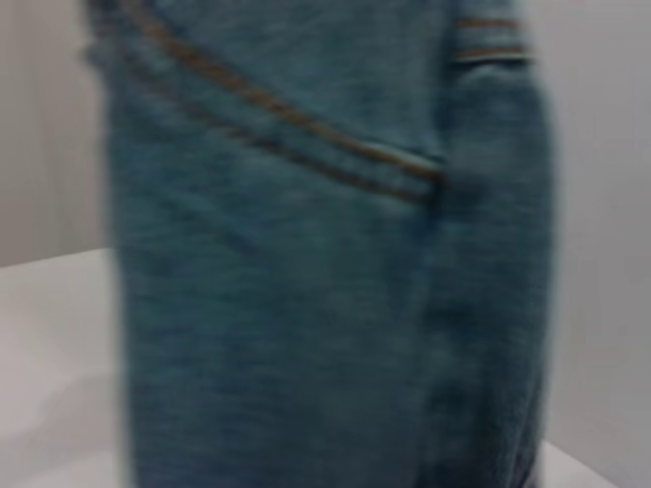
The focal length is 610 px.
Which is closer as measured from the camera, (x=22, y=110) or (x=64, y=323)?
(x=64, y=323)

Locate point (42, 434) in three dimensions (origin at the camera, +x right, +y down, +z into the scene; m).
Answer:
(-0.181, 0.118, 0.388)

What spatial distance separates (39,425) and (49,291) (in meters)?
0.204

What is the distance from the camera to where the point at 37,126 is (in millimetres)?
771

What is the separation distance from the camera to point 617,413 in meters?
0.358

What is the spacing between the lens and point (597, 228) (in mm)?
337

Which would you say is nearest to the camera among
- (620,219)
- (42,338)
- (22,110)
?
(620,219)

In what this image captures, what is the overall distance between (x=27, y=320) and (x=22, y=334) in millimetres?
24

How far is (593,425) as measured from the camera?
0.372 m

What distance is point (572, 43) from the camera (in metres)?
0.321

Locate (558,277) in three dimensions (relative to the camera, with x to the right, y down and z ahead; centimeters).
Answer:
(13.3, 1.9, 36.3)

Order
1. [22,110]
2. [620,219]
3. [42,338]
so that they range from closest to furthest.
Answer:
1. [620,219]
2. [42,338]
3. [22,110]

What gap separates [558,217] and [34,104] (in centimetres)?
65.8

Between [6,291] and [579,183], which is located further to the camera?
[6,291]

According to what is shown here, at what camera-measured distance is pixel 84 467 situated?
0.361m

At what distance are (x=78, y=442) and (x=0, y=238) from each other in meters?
0.508

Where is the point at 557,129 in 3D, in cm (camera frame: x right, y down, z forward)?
(12.3, -6.3, 33.9)

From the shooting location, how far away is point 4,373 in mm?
448

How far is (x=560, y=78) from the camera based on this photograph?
33.0 cm

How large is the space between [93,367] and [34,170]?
43.2cm

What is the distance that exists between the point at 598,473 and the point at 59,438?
33.0 cm

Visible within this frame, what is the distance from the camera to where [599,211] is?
334mm

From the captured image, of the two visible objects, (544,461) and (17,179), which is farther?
(17,179)
